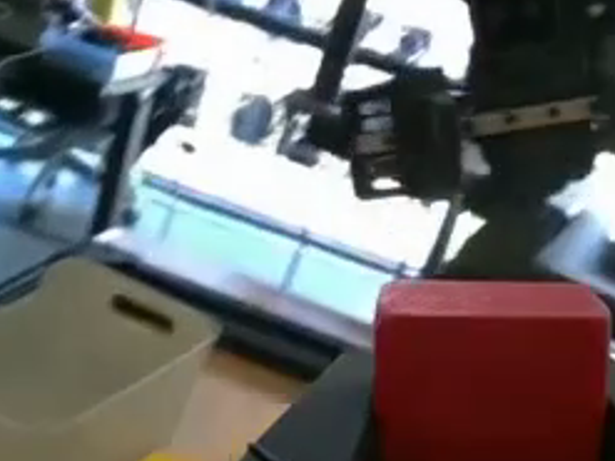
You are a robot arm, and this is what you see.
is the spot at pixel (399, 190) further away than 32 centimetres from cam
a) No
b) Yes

b

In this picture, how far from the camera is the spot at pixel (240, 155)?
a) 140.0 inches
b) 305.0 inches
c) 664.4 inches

a

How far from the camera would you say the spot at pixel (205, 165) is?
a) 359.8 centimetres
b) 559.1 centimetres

a

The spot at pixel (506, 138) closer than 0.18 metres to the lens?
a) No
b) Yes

a

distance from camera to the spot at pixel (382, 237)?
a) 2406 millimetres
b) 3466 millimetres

b

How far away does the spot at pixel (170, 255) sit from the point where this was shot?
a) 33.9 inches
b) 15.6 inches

a

